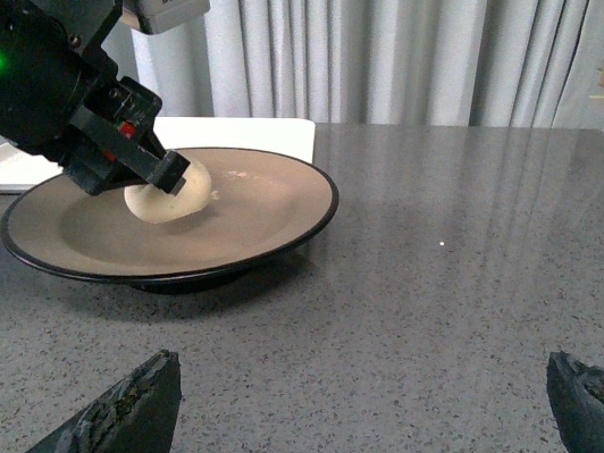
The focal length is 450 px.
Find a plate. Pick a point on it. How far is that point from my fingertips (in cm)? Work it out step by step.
Where the fingertips would meet: at (352, 364), depth ≈ 10.0 cm
Plate: at (261, 207), depth ≈ 36.2 cm
Forward = object depth - fingertip depth = 36.2 - 10.0 = 26.2 cm
Right of the fingertips ≈ -5.2 cm
Down from the fingertips ≈ -6.7 cm
Distance = √(forward² + right² + down²) = √(26.2² + (-5.2)² + (-6.7)²) = 27.5 cm
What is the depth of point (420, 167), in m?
0.54
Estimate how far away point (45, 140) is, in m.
0.23
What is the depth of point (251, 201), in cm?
37.1
